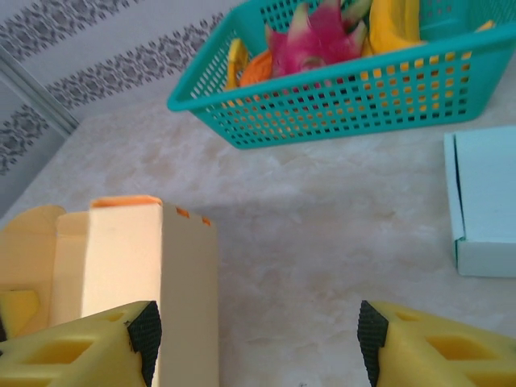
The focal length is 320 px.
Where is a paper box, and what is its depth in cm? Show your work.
Position in the image: (480, 156)
Endpoints: (480, 130), (480, 276)
Span in pixels = 276 - 130 = 146 px
True span ≈ 10.9 cm
Distance from the camera = focal length · true span / span in pixels = 320 · 10.9 / 146 = 23.9 cm
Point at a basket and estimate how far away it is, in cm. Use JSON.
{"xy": [439, 82], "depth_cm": 26.1}
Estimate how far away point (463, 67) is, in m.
0.248
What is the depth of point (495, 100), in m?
0.304
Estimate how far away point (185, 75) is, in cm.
39.5
